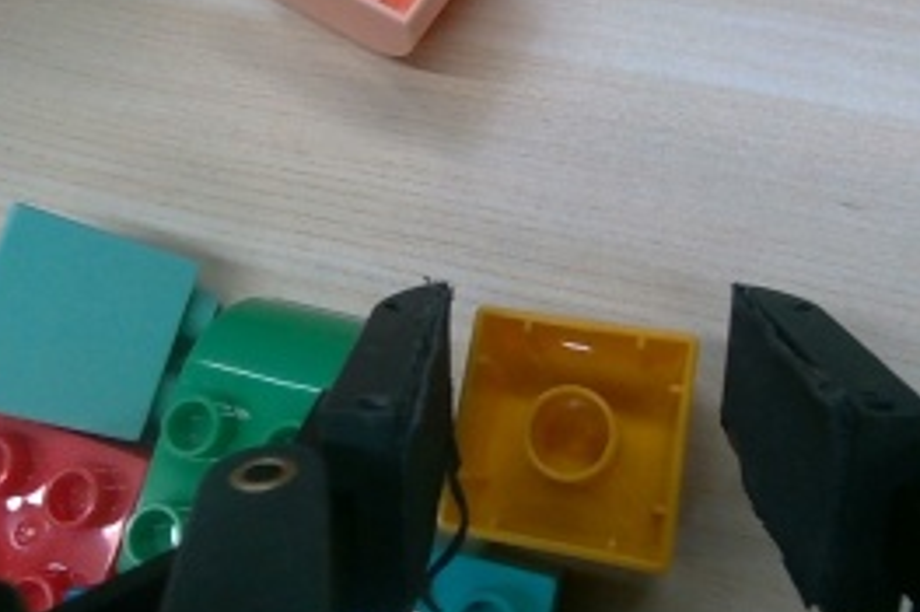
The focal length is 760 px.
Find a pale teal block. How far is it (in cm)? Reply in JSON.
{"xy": [71, 323], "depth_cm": 12.0}
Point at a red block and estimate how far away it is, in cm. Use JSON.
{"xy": [36, 494], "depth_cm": 11.8}
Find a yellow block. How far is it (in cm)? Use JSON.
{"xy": [578, 435], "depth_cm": 9.4}
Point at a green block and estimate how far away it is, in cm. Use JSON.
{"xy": [246, 389], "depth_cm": 11.7}
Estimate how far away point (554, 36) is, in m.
0.147
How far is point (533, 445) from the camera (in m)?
0.092
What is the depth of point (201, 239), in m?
0.147
